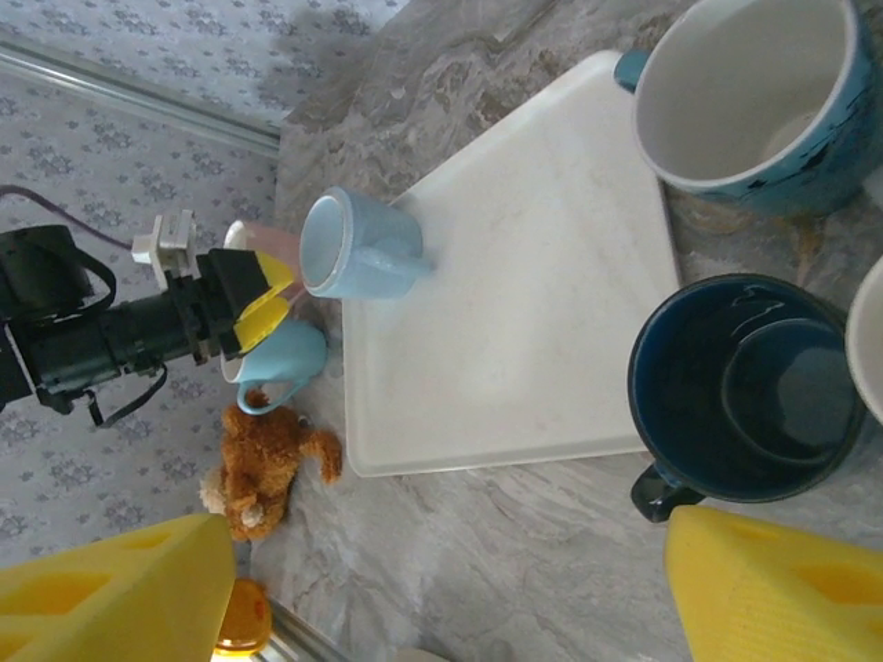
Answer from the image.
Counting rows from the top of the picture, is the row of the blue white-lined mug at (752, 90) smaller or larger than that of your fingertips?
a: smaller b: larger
a
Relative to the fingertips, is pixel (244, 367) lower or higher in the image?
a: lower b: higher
b
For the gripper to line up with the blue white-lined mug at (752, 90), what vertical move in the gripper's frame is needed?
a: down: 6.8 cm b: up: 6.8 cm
b
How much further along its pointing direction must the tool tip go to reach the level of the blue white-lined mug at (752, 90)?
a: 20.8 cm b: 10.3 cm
a
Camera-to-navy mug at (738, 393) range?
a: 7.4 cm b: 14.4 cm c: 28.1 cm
c
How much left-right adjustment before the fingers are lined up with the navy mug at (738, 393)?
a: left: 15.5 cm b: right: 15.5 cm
b
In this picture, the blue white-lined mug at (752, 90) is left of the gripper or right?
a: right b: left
a
